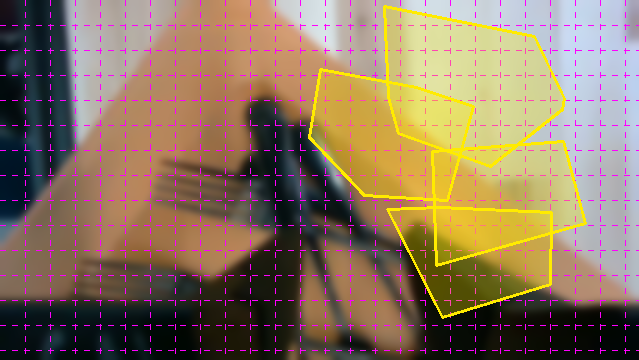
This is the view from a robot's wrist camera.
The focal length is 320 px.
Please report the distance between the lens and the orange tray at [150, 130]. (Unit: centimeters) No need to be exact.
17 centimeters
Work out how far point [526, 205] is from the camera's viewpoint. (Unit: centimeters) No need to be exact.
19 centimeters
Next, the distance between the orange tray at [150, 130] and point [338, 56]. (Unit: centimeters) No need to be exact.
11 centimeters
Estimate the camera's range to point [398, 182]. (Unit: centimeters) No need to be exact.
19 centimeters
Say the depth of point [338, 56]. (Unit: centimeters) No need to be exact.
18 centimeters
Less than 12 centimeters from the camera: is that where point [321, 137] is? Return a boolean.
False
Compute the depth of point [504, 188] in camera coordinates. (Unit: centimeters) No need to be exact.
19 centimeters
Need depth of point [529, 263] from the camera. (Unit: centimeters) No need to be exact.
19 centimeters
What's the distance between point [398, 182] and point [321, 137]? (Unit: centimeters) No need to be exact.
5 centimeters
